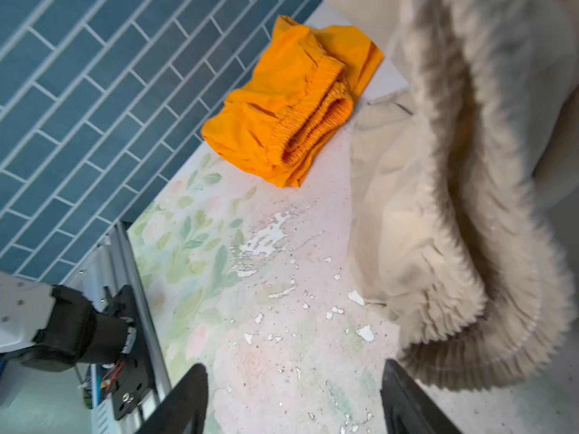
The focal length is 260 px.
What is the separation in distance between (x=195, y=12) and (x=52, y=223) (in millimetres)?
499

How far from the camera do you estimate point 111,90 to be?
0.500 m

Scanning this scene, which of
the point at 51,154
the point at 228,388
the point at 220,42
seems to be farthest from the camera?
the point at 220,42

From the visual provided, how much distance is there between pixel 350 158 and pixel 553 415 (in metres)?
0.282

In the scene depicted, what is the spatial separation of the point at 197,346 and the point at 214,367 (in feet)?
0.141

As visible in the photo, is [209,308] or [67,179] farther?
[67,179]

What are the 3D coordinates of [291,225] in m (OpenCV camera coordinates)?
(0.004, 0.012, 0.357)

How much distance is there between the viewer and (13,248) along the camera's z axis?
52.5 cm

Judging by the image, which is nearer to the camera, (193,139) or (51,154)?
(51,154)

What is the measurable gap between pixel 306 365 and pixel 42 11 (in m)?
0.613

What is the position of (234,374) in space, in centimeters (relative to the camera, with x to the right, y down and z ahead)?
(-6.4, 17.2, 29.9)

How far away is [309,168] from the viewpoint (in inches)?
15.40

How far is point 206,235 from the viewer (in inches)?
17.19

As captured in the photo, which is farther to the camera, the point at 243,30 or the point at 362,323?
the point at 243,30

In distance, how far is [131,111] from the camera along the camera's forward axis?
1.749 ft

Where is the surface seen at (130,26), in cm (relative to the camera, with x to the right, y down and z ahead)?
(-28.6, -32.1, 47.6)

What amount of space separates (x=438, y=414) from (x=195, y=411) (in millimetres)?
71

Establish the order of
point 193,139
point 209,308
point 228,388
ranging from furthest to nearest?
point 193,139, point 209,308, point 228,388

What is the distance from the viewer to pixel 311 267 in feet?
1.025

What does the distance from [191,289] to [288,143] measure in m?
0.256

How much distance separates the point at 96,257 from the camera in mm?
584

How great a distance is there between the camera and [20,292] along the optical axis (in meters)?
0.277

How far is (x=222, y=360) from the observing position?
1.033 ft
